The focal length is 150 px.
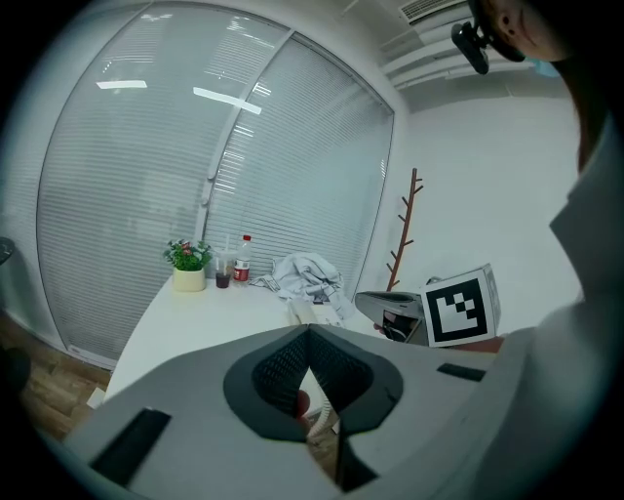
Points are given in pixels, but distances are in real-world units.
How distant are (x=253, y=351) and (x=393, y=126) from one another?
1.707 m

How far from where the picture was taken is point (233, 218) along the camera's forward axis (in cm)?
60.5

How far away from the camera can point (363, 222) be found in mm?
1048

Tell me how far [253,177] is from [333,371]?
72.6 cm

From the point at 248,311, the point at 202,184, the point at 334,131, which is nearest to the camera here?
the point at 248,311

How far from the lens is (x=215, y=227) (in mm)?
573

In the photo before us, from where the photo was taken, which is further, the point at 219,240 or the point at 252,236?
the point at 252,236

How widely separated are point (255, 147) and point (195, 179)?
0.985 ft

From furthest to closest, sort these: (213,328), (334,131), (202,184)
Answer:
(334,131)
(202,184)
(213,328)

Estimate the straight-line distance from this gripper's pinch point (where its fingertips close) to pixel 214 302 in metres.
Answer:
0.483

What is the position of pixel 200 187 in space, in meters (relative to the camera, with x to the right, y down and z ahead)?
(-0.461, -0.257, 0.497)

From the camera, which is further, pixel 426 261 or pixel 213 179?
pixel 426 261

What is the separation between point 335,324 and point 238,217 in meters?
0.586

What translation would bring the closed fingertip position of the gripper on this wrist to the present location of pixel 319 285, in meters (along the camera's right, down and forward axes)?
(0.024, 0.098, 0.502)

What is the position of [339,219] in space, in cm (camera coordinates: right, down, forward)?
(18.0, -19.8, 92.2)

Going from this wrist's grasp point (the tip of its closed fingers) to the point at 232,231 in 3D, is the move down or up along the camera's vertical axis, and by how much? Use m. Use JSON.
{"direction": "up", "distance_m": 0.135}

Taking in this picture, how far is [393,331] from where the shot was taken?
0.541ft

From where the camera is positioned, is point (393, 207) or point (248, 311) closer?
point (248, 311)

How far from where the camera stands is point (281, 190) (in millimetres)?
690

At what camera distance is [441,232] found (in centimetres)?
88.1

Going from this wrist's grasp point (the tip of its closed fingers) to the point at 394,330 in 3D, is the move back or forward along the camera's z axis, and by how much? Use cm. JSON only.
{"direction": "forward", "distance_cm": 5.4}

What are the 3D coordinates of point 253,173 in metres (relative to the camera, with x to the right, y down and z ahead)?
(-0.268, -0.350, 0.601)

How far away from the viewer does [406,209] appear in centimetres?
110.7

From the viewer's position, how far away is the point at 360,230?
3.454 feet

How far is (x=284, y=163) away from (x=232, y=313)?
27.11 inches

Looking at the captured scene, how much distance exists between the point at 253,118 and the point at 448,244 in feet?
4.661

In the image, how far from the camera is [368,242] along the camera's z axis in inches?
44.48
